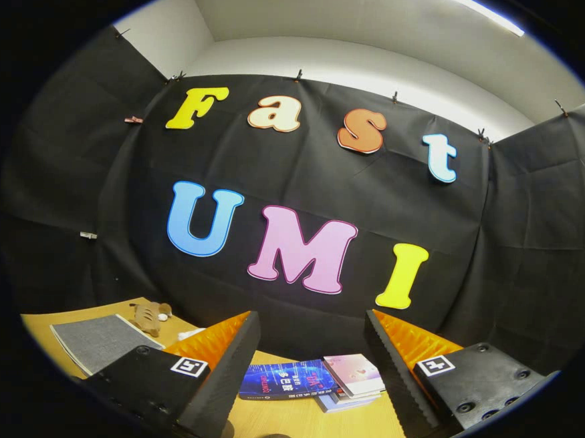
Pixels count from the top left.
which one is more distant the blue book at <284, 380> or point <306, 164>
point <306, 164>

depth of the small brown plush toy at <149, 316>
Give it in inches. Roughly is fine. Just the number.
24

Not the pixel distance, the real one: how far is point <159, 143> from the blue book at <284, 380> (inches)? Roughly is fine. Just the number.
51

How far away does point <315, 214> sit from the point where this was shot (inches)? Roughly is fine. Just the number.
32

